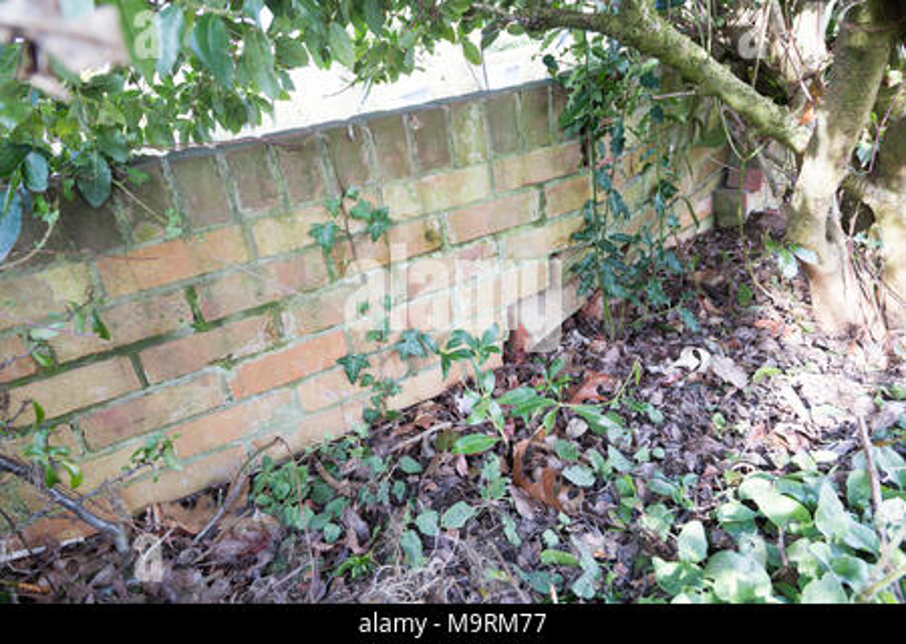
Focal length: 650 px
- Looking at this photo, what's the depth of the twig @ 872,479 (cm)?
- ~82.1 cm.
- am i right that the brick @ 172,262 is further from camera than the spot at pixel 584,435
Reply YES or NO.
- NO.
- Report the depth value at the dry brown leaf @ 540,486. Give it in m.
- ~0.952 m.
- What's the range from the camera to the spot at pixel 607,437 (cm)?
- ~103.7 cm.
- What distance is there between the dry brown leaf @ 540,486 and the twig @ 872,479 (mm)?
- ~425 mm.
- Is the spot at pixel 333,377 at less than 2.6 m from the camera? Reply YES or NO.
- YES.
